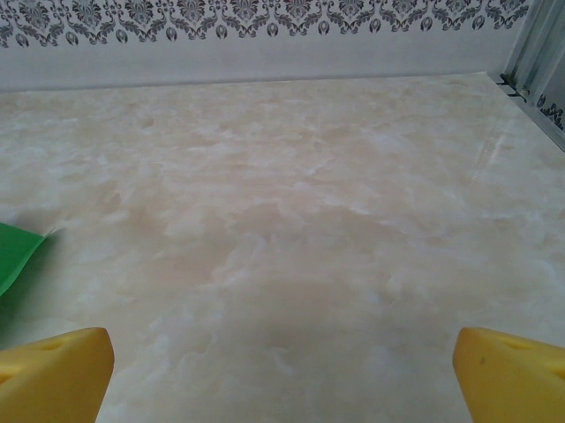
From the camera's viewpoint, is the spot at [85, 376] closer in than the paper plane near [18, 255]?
yes

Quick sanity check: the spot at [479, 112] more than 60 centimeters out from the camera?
no

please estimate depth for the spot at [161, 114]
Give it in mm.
356 millimeters

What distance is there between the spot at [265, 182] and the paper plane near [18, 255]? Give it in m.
0.173 meters

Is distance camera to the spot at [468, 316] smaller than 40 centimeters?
yes

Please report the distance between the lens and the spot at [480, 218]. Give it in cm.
24.0 centimeters

